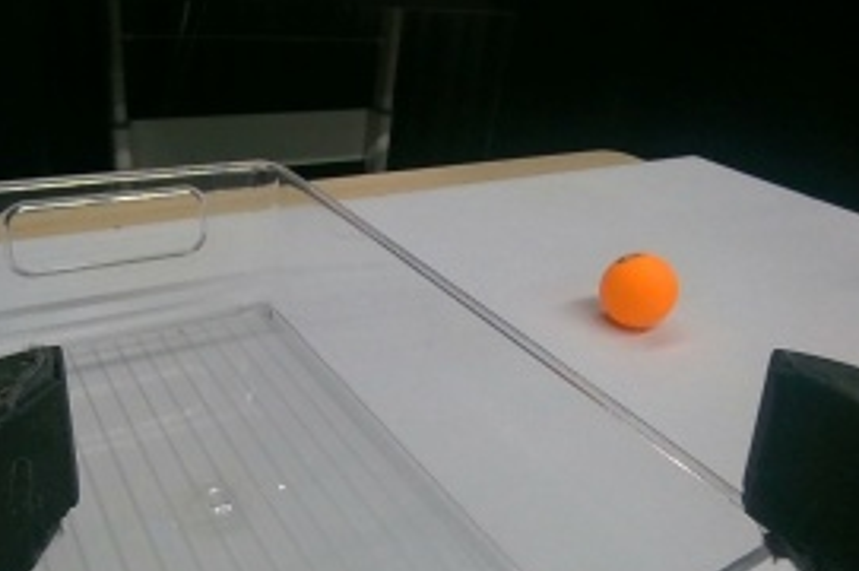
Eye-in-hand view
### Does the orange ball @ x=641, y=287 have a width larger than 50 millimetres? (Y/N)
N

